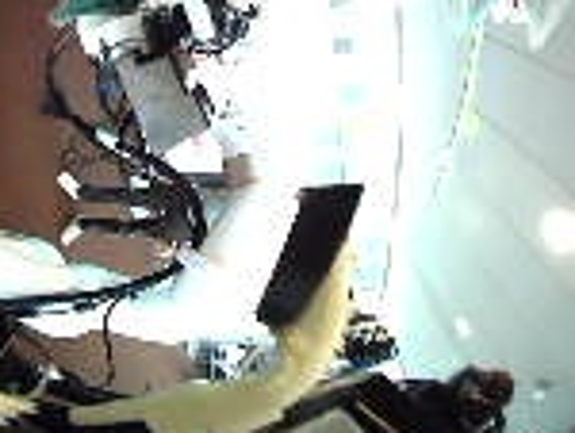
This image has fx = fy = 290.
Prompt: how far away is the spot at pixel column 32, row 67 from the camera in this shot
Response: Approx. 1.31 m.

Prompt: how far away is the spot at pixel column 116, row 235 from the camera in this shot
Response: Approx. 2.02 m.

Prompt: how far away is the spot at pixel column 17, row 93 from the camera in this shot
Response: Approx. 1.26 m.

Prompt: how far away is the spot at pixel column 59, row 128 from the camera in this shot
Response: Approx. 1.73 m.

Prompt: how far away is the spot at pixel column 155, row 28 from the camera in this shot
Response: Approx. 0.16 m.

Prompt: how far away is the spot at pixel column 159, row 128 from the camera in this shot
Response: Approx. 0.17 m.

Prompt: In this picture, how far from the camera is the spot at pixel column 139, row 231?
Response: Approx. 1.96 m.

